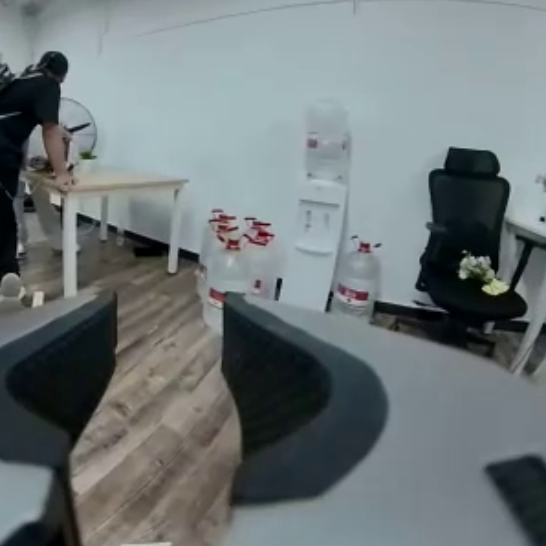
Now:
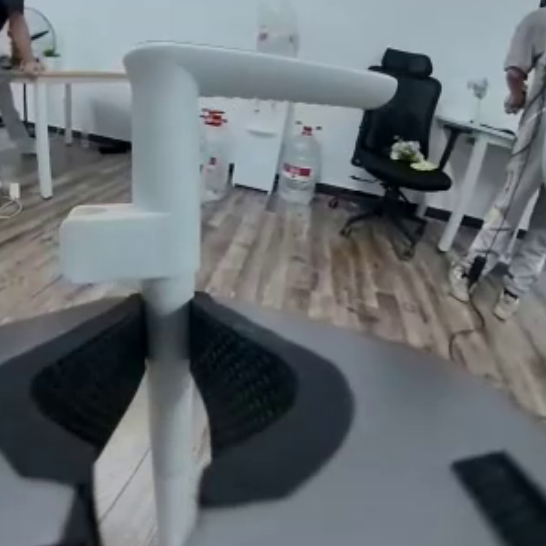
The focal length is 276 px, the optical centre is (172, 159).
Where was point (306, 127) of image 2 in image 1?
[364, 243]
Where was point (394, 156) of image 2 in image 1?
[463, 275]
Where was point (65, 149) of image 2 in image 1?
[98, 246]
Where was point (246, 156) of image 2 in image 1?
[296, 275]
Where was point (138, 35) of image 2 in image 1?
[180, 140]
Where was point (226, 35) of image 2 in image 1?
[271, 139]
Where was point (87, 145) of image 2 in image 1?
[121, 243]
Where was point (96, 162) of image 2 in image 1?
[128, 267]
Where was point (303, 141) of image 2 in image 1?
[360, 260]
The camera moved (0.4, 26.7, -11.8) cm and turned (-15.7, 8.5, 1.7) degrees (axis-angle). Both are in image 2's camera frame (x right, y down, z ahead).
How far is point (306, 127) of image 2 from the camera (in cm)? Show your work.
In image 1: (364, 243)
Lens distortion: too large to triangulate
Estimated depth ≈ 178.2 cm
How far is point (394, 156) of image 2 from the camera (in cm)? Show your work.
In image 1: (463, 275)
Lens distortion: too large to triangulate
Estimated depth ≈ 144.3 cm
